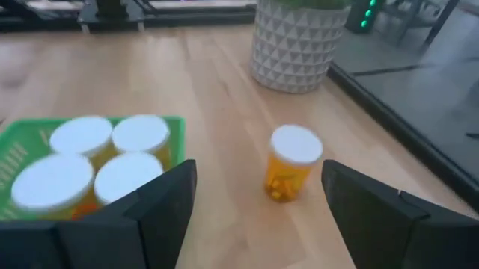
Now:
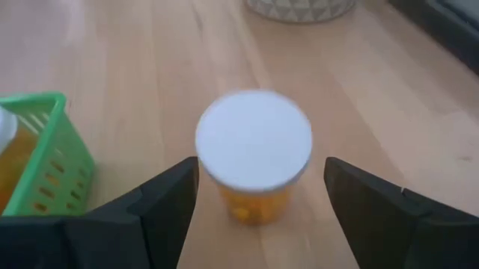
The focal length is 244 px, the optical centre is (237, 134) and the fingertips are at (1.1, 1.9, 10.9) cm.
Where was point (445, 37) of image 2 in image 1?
[368, 108]
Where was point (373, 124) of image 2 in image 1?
[336, 151]
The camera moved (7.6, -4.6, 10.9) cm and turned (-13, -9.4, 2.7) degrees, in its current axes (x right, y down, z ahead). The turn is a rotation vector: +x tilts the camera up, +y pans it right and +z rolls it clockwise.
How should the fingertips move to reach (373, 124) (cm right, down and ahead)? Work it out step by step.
In image 1: (336, 151)
Lens distortion: small
Without the rotation = (336, 151) rotated by (13, 9.4, -2.7) degrees = (388, 88)
Shift in y = 88 - 124 = -36 px
Pixels from centre = 88 - 134 = -46 px
Depth = (focal length · move down - pixels from centre · move ahead) / shift = (244 · (-4.6) - (-46) · 10.9) / (-36) = (-1122.4 - (-501.4)) / (-36) = -621 / (-36) = 17.2 cm
Right of the camera = (x - centre x) · depth / focal length = (373 - 237) · 17.2 / 244 = 9.6 cm
Down from the camera = (y - centre y) · depth / focal length = (124 - 134) · 17.2 / 244 = -0.7 cm
Offset = (right, down, depth) - fingertips = (9.6, -0.7, 17.2) - (1.1, 1.9, 10.9) = (8.5, -2.6, 6.3) cm
Between the fingers? no
